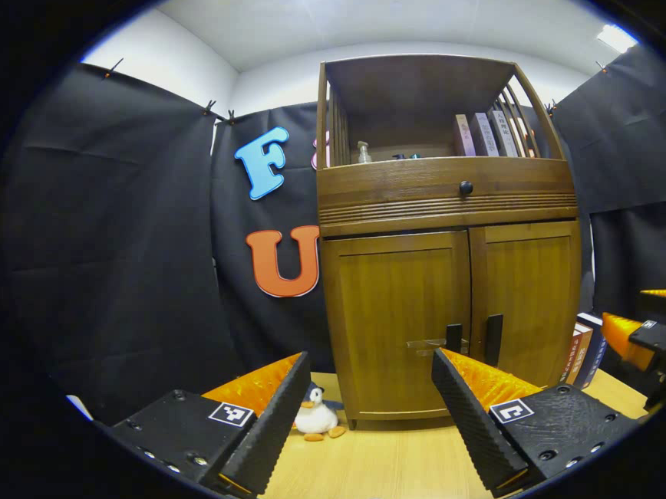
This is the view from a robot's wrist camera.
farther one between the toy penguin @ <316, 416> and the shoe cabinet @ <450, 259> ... The toy penguin.
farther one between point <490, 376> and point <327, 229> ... Point <327, 229>.
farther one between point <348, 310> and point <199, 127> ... Point <199, 127>.
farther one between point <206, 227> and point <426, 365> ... Point <206, 227>.
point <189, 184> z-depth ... 32 inches.
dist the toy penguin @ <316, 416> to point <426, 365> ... 12 inches.
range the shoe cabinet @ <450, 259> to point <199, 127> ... 43 inches.
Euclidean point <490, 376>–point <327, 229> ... 15 inches.
